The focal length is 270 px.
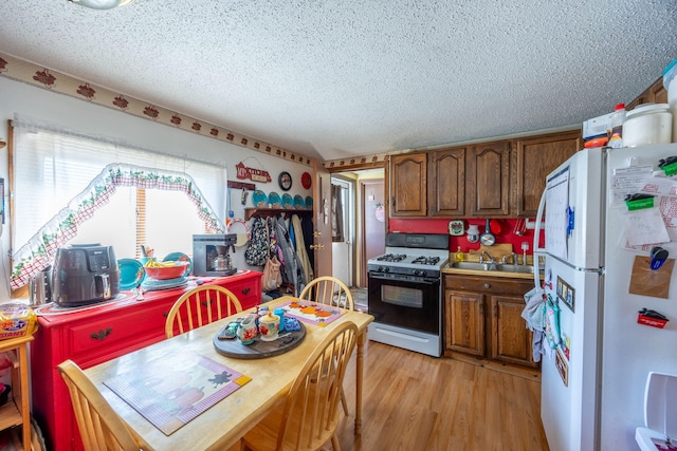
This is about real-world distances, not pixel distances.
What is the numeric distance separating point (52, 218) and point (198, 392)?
1480 mm

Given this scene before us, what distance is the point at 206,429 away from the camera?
29.5 inches

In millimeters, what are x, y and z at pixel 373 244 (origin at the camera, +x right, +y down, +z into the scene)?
(629, 338, 4727)

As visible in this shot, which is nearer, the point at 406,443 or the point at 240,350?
the point at 240,350

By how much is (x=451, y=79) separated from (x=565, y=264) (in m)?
1.20

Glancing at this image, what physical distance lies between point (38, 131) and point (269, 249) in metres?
1.90

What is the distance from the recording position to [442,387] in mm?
2104

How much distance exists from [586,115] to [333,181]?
3.13 metres

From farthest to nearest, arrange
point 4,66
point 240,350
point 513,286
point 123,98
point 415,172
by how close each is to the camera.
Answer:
point 415,172 > point 513,286 > point 123,98 > point 4,66 > point 240,350

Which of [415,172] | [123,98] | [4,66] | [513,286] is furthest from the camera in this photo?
[415,172]

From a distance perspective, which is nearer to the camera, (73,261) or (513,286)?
(73,261)

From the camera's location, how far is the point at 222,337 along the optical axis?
4.13ft

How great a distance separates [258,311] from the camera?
1.47m

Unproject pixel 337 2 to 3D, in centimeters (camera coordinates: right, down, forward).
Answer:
(0, -89, 106)

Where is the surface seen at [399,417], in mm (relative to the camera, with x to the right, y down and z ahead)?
(407, 1287, 1780)

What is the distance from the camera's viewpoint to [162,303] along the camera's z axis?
1.69 m

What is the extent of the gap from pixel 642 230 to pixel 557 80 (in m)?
1.23

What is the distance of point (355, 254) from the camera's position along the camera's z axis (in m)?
4.88

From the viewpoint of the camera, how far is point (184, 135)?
225 cm

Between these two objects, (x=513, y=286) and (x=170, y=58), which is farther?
(x=513, y=286)

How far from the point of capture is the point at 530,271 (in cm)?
252

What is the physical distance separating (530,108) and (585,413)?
6.55ft

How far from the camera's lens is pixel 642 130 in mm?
950
